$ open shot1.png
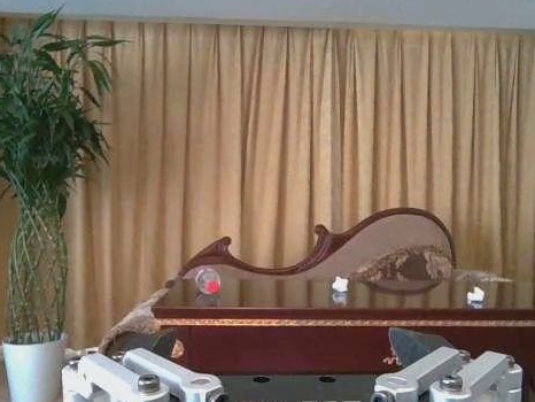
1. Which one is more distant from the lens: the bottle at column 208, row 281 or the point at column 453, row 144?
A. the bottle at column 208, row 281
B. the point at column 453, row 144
B. the point at column 453, row 144
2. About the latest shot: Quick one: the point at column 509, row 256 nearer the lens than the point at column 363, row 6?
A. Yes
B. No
B. No
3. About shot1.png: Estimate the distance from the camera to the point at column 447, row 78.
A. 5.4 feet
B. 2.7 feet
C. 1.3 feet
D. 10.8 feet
D. 10.8 feet
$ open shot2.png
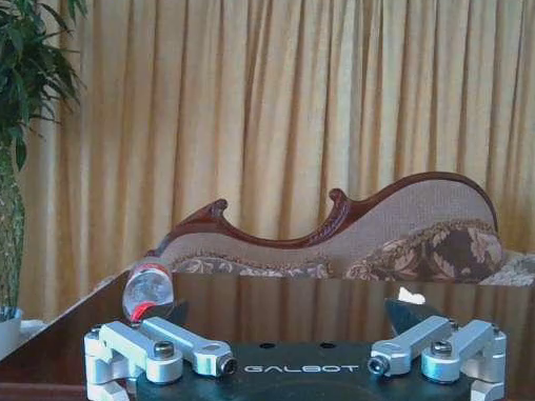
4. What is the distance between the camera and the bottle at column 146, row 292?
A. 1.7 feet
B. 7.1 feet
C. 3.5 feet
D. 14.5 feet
A. 1.7 feet
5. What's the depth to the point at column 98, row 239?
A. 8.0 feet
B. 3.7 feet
A. 8.0 feet
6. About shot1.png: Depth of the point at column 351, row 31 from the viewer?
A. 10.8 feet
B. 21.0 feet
A. 10.8 feet
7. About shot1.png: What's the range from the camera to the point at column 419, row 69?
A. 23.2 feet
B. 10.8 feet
B. 10.8 feet
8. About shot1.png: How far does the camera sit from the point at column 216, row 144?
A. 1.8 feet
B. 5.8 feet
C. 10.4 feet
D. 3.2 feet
C. 10.4 feet
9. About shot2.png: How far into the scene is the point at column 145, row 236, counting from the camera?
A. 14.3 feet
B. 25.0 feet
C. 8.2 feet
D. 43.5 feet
C. 8.2 feet
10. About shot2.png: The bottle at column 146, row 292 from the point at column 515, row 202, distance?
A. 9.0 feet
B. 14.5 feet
A. 9.0 feet
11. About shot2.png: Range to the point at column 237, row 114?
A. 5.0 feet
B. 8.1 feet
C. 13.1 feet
B. 8.1 feet
